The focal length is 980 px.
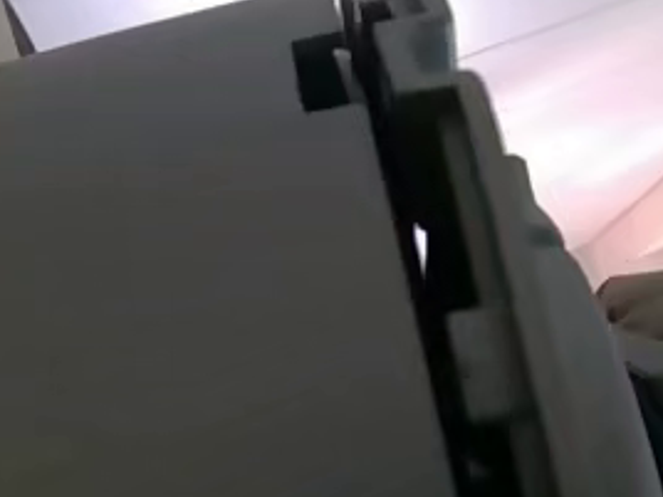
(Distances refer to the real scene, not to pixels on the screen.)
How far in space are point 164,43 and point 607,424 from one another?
0.156 ft

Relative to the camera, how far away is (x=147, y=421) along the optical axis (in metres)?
0.064

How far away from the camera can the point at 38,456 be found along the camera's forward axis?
64 mm

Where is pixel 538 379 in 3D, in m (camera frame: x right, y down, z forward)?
(0.013, 0.008, 0.065)

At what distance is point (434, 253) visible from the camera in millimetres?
77

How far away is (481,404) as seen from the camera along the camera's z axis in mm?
65

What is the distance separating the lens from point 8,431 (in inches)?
2.54

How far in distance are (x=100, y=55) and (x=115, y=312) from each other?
0.028 m

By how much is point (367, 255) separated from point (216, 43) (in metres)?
0.026

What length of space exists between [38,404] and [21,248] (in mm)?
13

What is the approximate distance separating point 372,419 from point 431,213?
0.020 m

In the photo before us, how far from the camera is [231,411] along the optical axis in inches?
2.51

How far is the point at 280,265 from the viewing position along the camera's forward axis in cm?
6.9

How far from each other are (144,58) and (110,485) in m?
0.039

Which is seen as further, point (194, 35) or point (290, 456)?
point (194, 35)

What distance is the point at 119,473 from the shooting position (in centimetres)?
6.3

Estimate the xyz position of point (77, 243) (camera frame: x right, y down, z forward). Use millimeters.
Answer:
(-19, 0, 72)

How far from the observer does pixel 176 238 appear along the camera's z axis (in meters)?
0.071

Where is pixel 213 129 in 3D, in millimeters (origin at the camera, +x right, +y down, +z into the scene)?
(-9, -9, 77)
